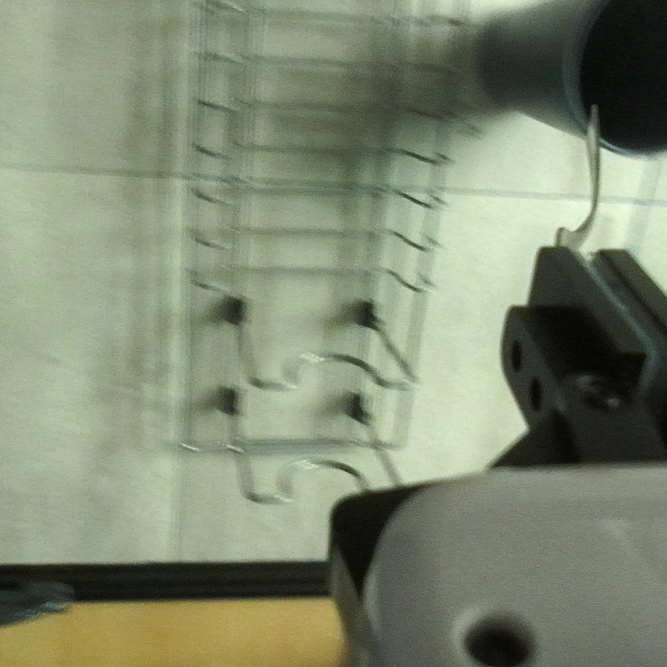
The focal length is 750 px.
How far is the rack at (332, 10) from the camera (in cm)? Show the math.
True size ≈ 17.1 cm
Edge pixels: (184, 205), (439, 222)
Size in the image = √((439 − 184)² + (222 − 205)²) = 256 px
Depth = focal length × true size / size in the image = 750 × 17.1 / 256 = 50.1 cm
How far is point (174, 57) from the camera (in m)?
0.46
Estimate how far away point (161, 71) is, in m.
0.46
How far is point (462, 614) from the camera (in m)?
0.07
